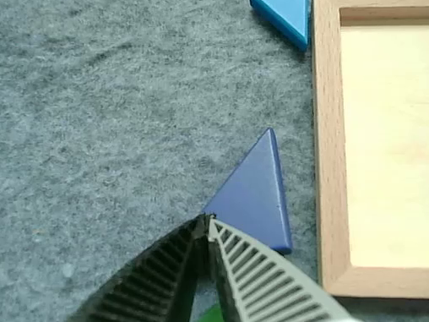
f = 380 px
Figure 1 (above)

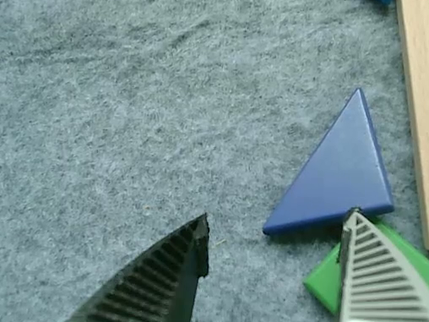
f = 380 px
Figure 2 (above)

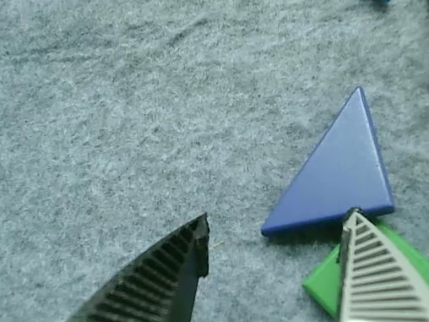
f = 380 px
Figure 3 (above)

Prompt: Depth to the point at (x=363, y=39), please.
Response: 0.15 m

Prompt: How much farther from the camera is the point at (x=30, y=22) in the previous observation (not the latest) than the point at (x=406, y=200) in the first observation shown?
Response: 0.06 m

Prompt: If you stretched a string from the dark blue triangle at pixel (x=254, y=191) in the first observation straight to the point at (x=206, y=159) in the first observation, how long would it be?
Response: 0.03 m

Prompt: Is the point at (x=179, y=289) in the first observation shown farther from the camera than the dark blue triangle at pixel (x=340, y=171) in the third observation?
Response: No

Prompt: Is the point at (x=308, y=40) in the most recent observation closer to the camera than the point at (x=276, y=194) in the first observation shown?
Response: No

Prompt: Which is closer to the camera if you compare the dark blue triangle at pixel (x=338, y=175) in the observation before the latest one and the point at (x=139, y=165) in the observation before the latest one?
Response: The dark blue triangle at pixel (x=338, y=175) in the observation before the latest one

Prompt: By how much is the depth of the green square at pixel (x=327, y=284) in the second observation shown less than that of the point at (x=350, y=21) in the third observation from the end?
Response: 0.03 m

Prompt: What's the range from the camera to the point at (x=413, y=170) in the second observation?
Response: 0.14 m

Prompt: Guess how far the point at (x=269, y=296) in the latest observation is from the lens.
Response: 0.14 m

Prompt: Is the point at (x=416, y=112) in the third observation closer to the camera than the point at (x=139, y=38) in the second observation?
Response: Yes

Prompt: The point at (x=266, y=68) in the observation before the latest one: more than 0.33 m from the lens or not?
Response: No

